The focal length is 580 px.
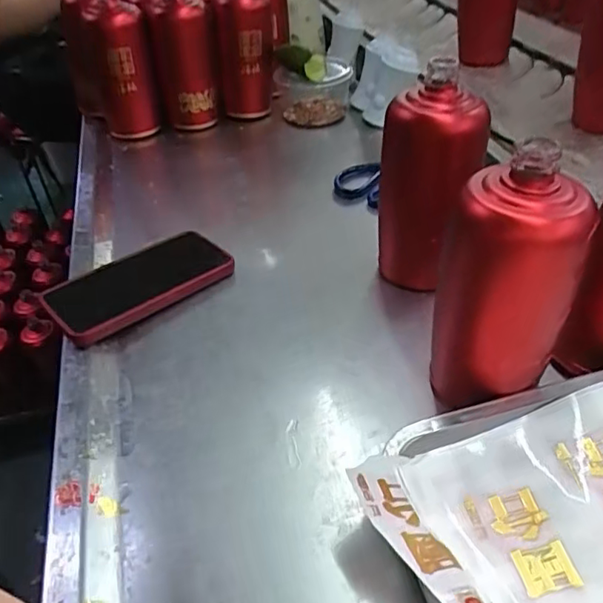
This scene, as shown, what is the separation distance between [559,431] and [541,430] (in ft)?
0.04

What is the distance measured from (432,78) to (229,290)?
0.854 feet

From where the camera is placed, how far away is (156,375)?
1.531 feet

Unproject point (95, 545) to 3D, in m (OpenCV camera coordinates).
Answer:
(-0.125, 0.148, 0.350)

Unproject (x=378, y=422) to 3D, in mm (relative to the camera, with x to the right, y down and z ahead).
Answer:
(56, 88, 420)

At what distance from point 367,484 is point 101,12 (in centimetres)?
65.0

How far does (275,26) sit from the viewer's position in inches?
35.06

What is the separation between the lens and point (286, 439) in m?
0.41

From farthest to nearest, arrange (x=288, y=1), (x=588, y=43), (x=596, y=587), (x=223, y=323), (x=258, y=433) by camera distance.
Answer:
(x=288, y=1), (x=588, y=43), (x=223, y=323), (x=258, y=433), (x=596, y=587)

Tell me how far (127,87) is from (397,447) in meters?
0.63

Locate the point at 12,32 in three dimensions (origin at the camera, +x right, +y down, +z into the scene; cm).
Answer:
(-66.1, -61.6, 132.8)

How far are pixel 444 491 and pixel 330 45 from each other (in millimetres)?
919

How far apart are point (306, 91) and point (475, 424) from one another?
631mm

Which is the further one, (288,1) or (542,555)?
(288,1)

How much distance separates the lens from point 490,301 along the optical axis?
362 mm

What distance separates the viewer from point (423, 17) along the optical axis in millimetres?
1229

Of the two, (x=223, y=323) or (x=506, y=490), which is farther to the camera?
(x=223, y=323)

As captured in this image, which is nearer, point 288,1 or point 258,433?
point 258,433

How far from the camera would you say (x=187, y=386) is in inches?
17.89

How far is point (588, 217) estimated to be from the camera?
33.6 centimetres

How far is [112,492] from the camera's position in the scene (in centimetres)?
38.2

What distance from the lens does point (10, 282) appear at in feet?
4.26

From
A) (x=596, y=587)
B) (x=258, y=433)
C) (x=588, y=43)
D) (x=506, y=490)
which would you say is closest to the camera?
(x=596, y=587)
